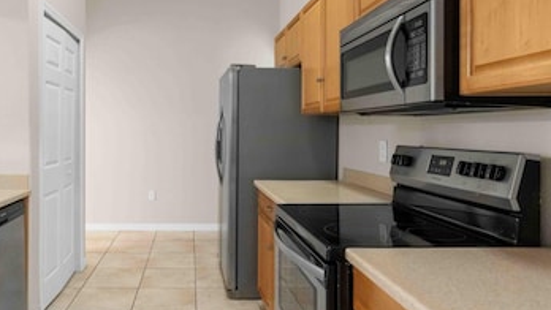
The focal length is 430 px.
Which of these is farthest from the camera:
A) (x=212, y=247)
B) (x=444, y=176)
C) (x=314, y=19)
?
(x=212, y=247)

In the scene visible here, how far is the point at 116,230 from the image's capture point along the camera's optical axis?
493cm

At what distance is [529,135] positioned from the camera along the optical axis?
151 cm

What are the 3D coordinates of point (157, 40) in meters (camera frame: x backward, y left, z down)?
(-4.95, 1.42, -1.37)

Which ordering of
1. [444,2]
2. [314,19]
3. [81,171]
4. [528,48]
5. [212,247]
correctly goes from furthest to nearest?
[212,247], [81,171], [314,19], [444,2], [528,48]

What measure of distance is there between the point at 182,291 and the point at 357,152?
5.47 feet

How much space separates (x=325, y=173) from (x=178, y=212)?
248 centimetres

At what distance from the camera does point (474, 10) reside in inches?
51.5

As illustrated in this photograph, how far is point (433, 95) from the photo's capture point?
141cm

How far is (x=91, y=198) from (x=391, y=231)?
4.19 meters

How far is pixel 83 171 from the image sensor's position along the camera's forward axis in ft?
11.8

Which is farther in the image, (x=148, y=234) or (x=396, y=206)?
(x=148, y=234)

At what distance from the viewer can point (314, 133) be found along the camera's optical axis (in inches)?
126

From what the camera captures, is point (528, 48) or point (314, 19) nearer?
point (528, 48)

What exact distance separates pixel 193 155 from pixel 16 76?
2.87 metres

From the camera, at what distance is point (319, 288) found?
1.42 m

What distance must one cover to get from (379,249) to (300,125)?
1.90 metres

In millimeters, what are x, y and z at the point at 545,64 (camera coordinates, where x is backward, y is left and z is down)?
(-1082, -585, -207)

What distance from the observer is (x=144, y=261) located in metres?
3.94

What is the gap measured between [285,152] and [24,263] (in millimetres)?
1837

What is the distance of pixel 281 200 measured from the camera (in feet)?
7.43

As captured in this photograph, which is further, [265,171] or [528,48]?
[265,171]

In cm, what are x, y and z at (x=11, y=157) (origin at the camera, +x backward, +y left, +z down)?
(-234, 156, 2)
